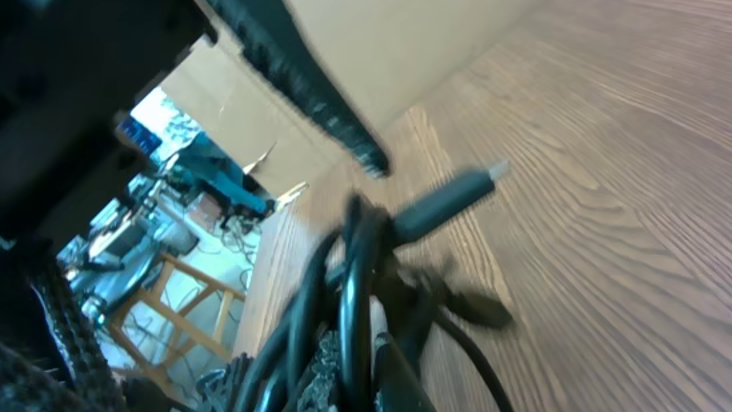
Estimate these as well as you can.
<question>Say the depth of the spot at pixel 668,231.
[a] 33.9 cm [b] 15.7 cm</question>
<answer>[a] 33.9 cm</answer>
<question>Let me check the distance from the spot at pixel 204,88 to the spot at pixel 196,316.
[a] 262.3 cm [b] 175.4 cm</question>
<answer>[b] 175.4 cm</answer>
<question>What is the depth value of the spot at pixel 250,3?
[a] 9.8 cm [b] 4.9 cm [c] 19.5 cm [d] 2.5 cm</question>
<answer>[a] 9.8 cm</answer>
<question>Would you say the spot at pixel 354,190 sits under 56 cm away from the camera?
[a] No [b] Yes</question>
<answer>[a] No</answer>
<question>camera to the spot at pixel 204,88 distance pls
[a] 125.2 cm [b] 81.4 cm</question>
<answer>[b] 81.4 cm</answer>
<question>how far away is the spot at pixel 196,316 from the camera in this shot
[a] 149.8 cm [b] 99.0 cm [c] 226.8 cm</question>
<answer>[c] 226.8 cm</answer>
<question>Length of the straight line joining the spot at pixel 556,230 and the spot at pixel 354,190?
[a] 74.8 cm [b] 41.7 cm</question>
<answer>[b] 41.7 cm</answer>
